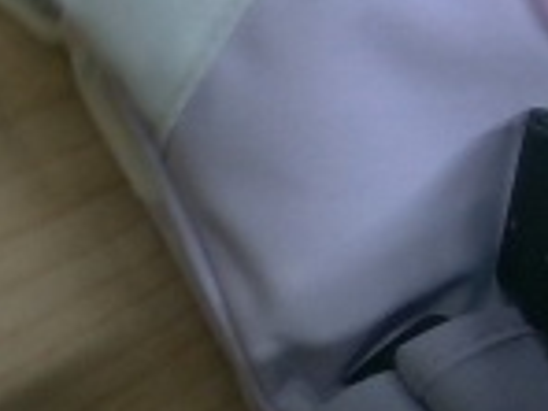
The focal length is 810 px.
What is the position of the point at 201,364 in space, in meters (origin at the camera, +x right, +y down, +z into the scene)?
(-0.012, 0.026, 0.135)

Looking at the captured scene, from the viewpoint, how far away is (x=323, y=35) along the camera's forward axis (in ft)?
0.288

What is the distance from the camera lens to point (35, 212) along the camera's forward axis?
132 mm

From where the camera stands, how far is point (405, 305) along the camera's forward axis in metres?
0.099

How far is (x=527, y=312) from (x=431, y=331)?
1.0cm

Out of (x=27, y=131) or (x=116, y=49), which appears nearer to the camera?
(x=116, y=49)

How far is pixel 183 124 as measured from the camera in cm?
9.1

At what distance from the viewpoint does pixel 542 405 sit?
0.092 meters

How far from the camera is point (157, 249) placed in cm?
13.9

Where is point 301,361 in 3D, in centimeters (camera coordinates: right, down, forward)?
(0.3, 1.8, 10.1)

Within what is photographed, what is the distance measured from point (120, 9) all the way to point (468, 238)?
0.157 feet

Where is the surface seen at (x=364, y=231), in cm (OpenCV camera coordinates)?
(1.0, 0.3, 9.5)

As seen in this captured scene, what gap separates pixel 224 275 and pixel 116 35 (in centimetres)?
3.2

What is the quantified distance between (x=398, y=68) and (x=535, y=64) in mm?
16

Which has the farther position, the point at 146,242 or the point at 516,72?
the point at 146,242

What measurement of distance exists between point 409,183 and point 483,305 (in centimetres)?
1.8

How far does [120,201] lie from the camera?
0.139m

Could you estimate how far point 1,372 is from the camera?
122 millimetres

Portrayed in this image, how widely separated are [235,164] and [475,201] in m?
0.028

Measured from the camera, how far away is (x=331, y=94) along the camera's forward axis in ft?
0.295
